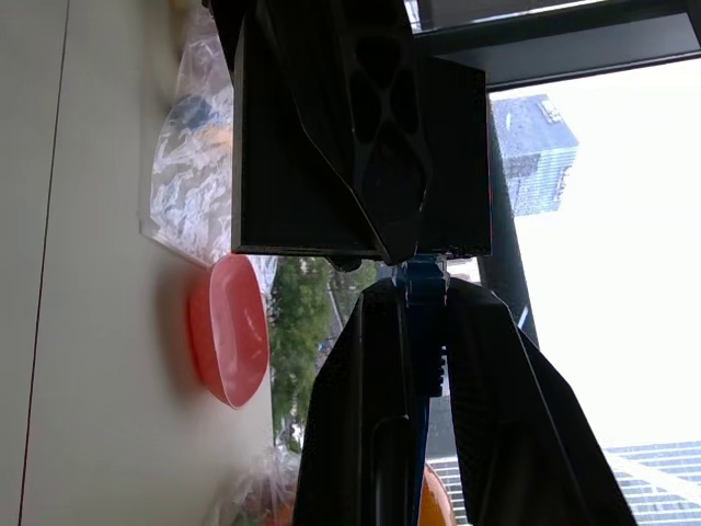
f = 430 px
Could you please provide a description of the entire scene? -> The image appears to be turned on its side, with a pale surface along the left and a bright window along the right. A pinkish-red bowl and clear plastic bags rest on the surface, while a dark gripper and a black object above its jaws fill much of the centre. Green trees and tall buildings are visible outside, and part of an orange, rounded object can be seen behind the gripper near the bottom.
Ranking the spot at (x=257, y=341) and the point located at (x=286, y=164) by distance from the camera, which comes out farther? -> the spot at (x=257, y=341)
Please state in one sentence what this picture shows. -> The picture shows a black gripper in front of a window, with a pinkish-red plastic bowl and clear plastic bags on a pale surface beside it.
